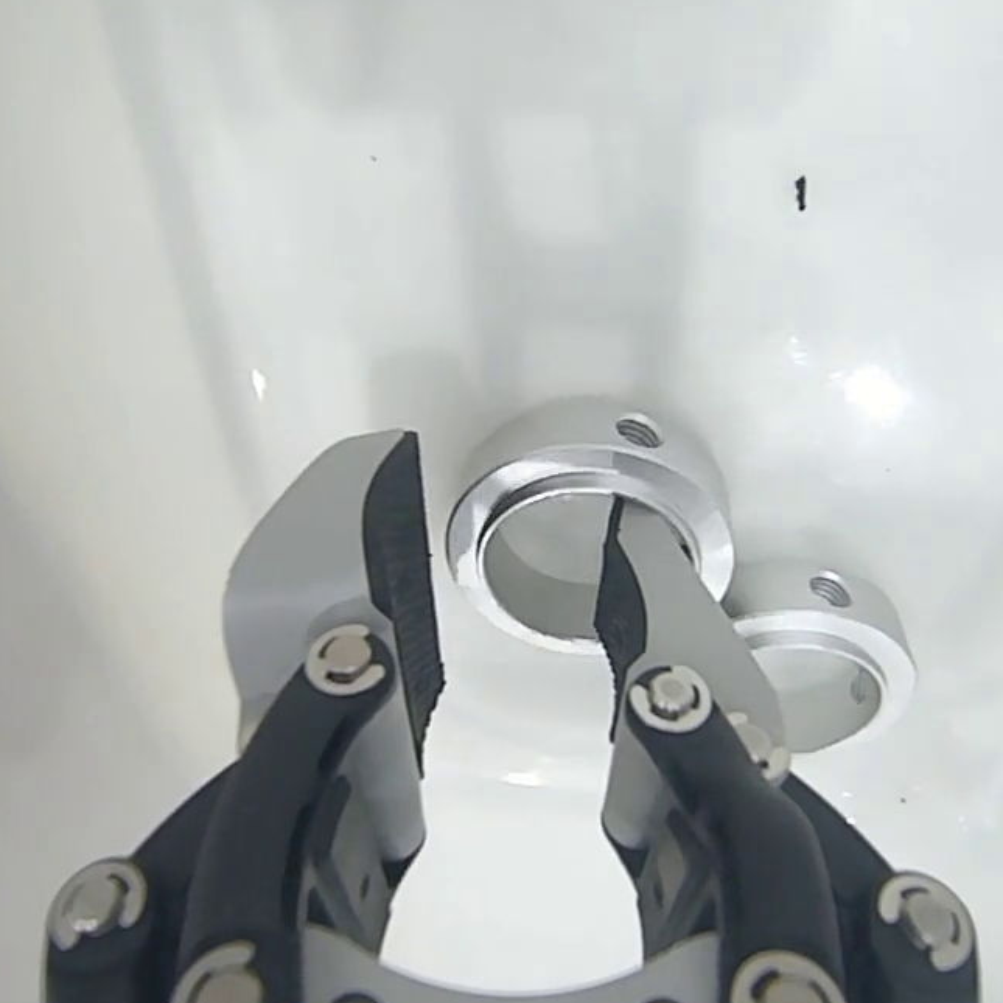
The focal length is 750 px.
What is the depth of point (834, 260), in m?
0.104
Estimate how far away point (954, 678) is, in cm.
15.6
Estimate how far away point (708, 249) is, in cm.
10.4
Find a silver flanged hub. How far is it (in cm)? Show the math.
Position in the image: (523, 540)
Endpoints: (456, 577), (716, 463)
Span in the image = sqrt((716 - 456)^2 + (577 - 463)^2) = 284 px
True span: about 4.8 cm
Distance from the camera = focal length * true span / span in the image = 750 * 4.8 / 284 = 12.7 cm
